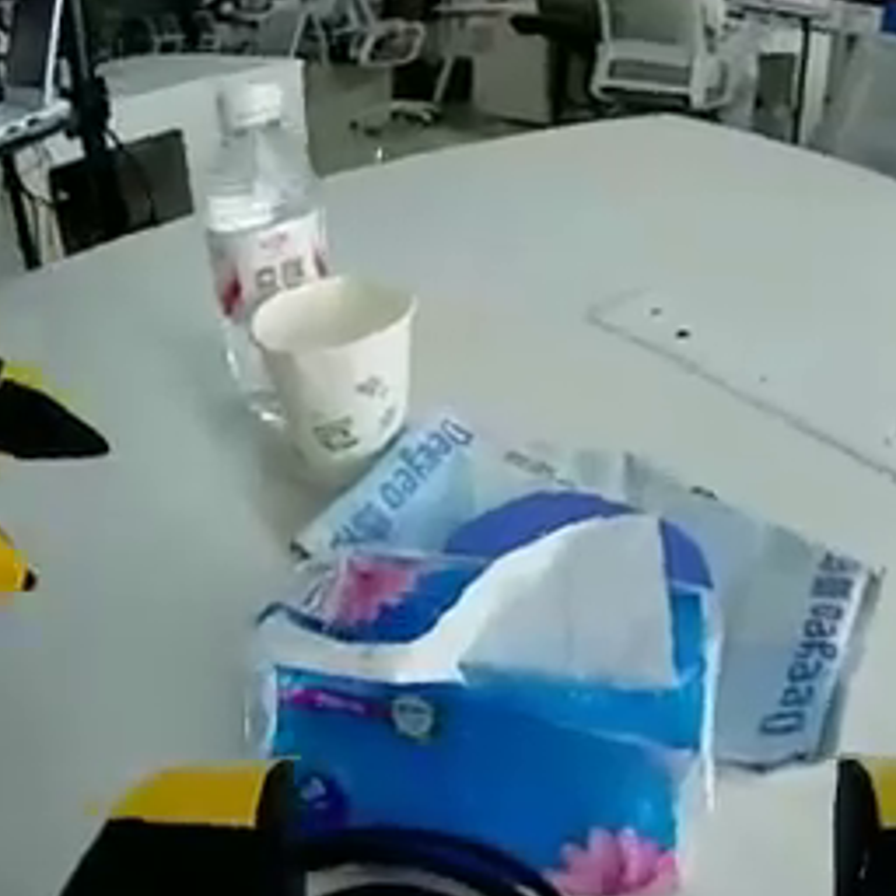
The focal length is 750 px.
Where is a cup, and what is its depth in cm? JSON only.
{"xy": [330, 386], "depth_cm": 30.4}
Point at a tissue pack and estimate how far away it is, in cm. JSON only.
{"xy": [509, 701], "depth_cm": 18.8}
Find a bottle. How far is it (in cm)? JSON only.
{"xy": [260, 197], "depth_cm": 31.4}
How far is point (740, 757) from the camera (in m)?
0.225
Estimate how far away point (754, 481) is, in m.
0.352
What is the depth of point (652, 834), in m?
0.178
